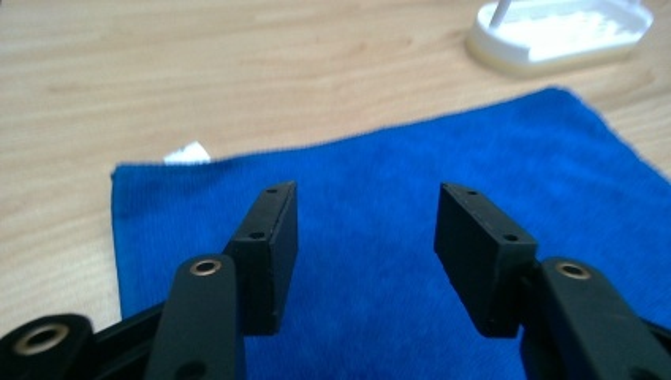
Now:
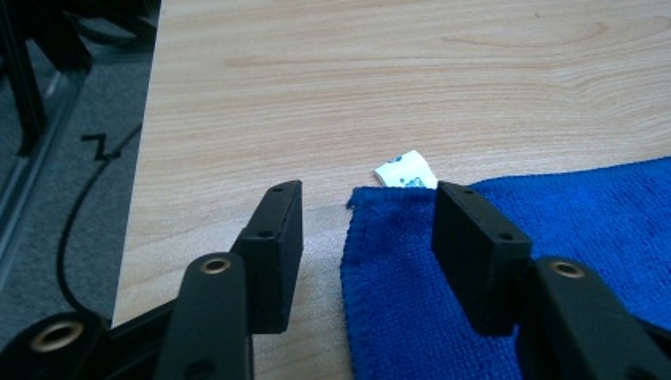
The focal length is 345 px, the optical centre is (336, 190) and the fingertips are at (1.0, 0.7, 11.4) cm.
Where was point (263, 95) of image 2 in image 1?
[81, 113]
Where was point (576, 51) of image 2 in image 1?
[339, 64]
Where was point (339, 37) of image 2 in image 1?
[154, 64]
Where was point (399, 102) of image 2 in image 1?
[195, 109]
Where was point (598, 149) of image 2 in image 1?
[337, 130]
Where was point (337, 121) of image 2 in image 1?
[142, 127]
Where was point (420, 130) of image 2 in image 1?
[208, 128]
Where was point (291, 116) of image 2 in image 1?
[104, 127]
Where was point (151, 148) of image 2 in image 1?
out of view
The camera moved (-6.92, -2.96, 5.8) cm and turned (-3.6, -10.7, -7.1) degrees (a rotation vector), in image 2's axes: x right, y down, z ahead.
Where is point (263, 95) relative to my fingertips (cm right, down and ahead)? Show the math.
Match in image 1: (81, 113)
Lens distortion: small
Corrected for the turn = (81, 113) rotated by (3.6, 10.7, 7.1) degrees = (177, 75)
Parallax in x = 177 − 263 = -86 px
Pixels from centre = 177 − 336 = -159 px
Depth = (focal length × move right − pixels from centre × move ahead) / parallax = (345 × (-6.92) − (-159) × 5.8) / (-86) = (-2387.4 − (-922.2)) / (-86) = -1465.2 / (-86) = 17.0 cm
Right of the camera = (x − centre x) × depth / focal length = (263 − 336) × 17.0 / 345 = -3.6 cm
Down from the camera = (y − centre y) × depth / focal length = (95 − 190) × 17.0 / 345 = -4.7 cm
Offset = (right, down, depth) − fingertips = (-3.6, -4.7, 17.0) − (1.0, 0.7, 11.4) = (-4.6, -5.4, 5.6) cm
Would closing now pinch that exact spot? no
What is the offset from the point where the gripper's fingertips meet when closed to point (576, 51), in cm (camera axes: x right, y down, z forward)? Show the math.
Match in image 1: (339, 64)
Lens distortion: small
Corrected for the turn = (339, 64) rotated by (3.6, 10.7, 7.1) degrees = (423, 41)
Parallax in x = 423 − 576 = -153 px
Pixels from centre = 423 − 336 = 87 px
Depth = (focal length × move right − pixels from centre × move ahead) / parallax = (345 × (-6.92) − 87 × 5.8) / (-153) = (-2387.4 − 504.6) / (-153) = -2892 / (-153) = 18.9 cm
Right of the camera ≈ 13.3 cm
Down from the camera ≈ -7.8 cm
Offset = (right, down, depth) − fingertips = (13.3, -7.8, 18.9) − (1.0, 0.7, 11.4) = (12.3, -8.5, 7.5) cm
Would closing now pinch that exact spot? no
